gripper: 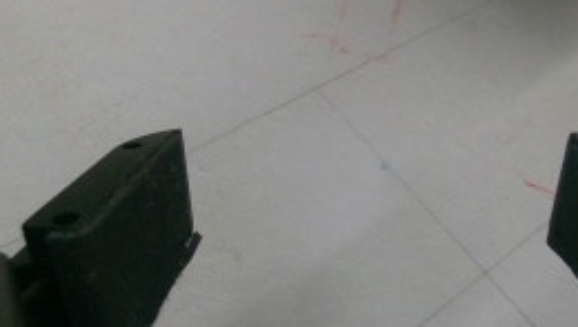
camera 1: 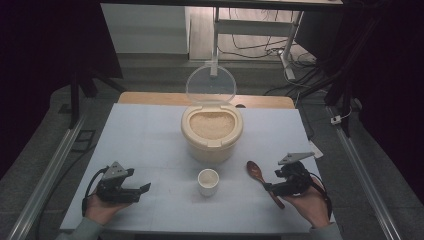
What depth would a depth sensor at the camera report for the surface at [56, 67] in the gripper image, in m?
The depth is 0.194 m.
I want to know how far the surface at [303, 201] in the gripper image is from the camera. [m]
I'd estimate 0.163 m.
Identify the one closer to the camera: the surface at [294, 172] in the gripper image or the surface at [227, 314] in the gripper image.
The nearer one is the surface at [227, 314] in the gripper image.
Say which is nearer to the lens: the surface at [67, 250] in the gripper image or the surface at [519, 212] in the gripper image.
Closer: the surface at [67, 250] in the gripper image
